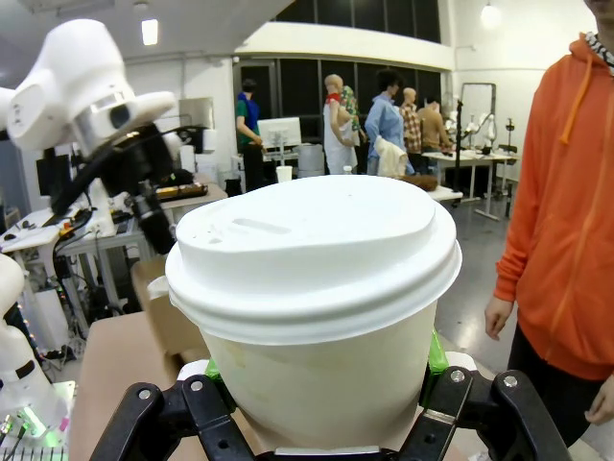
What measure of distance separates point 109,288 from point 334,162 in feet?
7.33

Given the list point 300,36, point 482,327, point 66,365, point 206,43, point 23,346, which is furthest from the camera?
point 300,36

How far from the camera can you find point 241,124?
4.11 meters

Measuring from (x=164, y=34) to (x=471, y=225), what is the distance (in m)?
4.84

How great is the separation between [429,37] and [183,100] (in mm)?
5364

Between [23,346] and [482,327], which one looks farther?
[482,327]

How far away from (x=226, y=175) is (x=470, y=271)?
14.610 ft

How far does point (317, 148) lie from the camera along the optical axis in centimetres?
518.1

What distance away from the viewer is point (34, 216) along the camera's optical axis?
87.99 inches

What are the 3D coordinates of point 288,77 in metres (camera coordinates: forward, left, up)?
(6.107, 0.345, 3.042)

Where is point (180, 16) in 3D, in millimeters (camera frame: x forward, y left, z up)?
(3305, 1460, 2580)

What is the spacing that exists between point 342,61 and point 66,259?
614.9cm

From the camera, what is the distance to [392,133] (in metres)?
2.78

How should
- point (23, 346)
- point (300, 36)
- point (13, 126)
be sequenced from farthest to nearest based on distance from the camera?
point (300, 36)
point (23, 346)
point (13, 126)

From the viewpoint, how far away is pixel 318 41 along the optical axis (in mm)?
5993

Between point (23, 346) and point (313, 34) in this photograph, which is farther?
point (313, 34)

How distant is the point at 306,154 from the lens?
519.6 cm

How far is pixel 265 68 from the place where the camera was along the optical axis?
6008mm

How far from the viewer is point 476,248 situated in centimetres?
348.3

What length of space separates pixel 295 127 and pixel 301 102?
1.63 metres

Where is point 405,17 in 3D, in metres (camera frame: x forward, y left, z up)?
(6.258, -2.118, 4.749)

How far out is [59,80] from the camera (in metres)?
0.29
